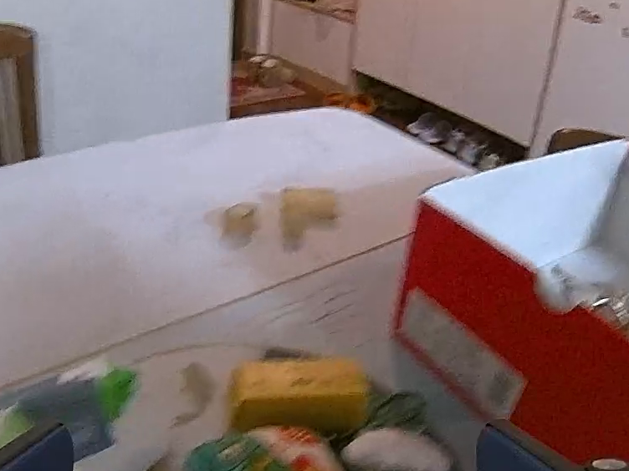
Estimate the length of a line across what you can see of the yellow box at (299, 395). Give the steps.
Physical size ≈ 7.7 cm
Endpoints: (228, 395), (368, 395)
Size in the image = 368 - 228 = 140 px
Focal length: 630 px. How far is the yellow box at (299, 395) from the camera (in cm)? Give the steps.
Depth = focal length × physical size / size in the image = 630 × 7.7 / 140 = 34.6 cm
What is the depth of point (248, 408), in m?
0.332
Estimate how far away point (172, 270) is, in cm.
47.3
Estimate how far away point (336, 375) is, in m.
0.350
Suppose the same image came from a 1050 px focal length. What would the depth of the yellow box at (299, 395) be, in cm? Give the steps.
Depth = focal length × physical size / size in the image = 1050 × 7.7 / 140 = 57.8 cm
